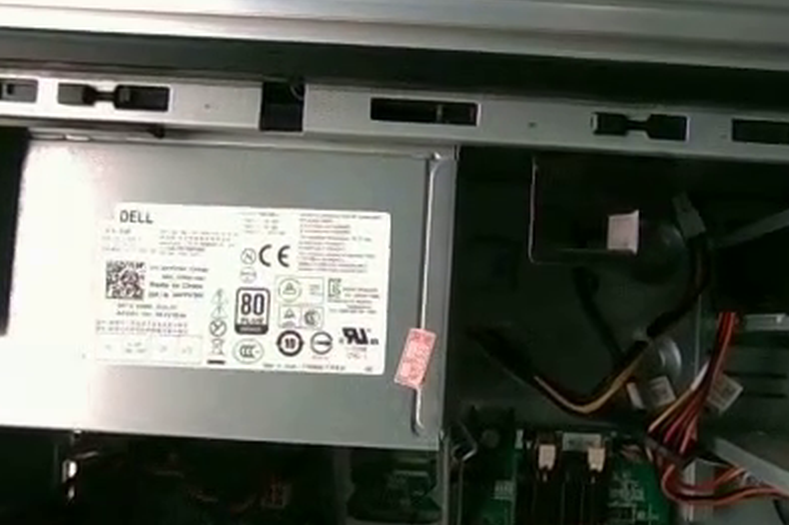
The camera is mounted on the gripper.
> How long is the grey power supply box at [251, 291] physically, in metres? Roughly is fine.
Approximately 0.11 m.
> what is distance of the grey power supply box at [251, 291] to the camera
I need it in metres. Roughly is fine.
The camera is 0.21 m from the grey power supply box at [251, 291].
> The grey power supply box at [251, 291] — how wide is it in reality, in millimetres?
76 mm
